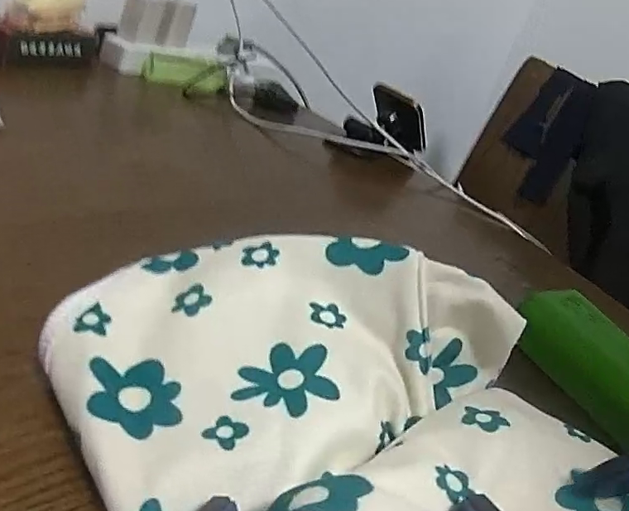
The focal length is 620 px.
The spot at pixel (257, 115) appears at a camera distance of 62.0 cm.
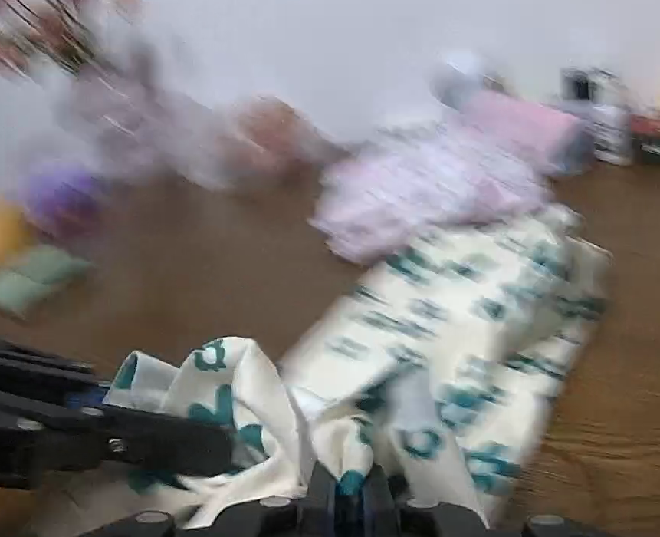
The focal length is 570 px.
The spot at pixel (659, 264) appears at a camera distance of 35.0 cm.
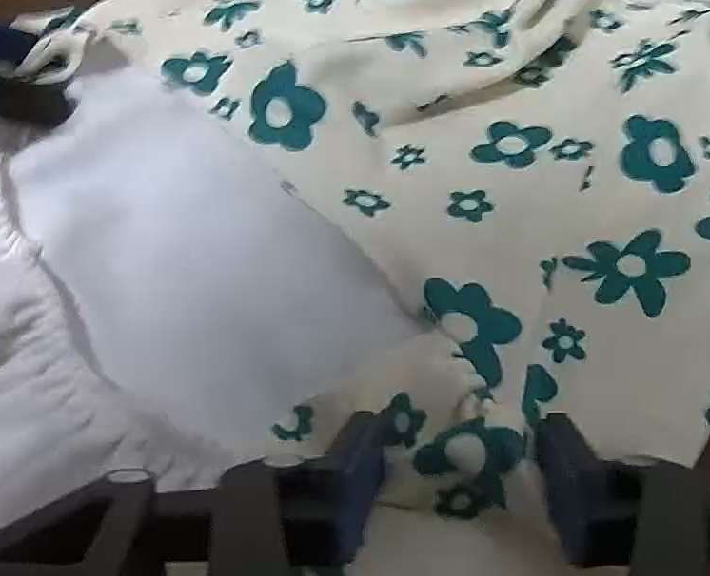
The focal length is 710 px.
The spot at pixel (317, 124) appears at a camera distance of 24.1 cm.
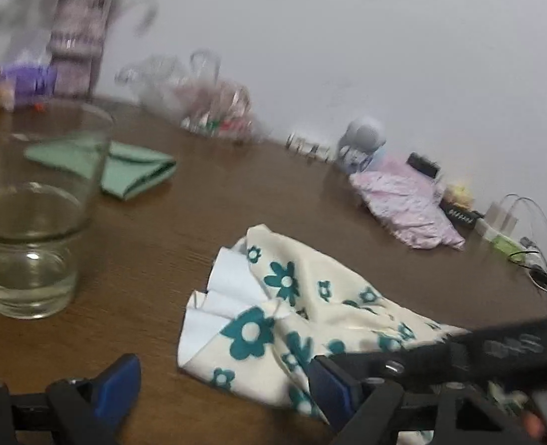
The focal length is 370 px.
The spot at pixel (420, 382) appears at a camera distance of 13.9 cm.
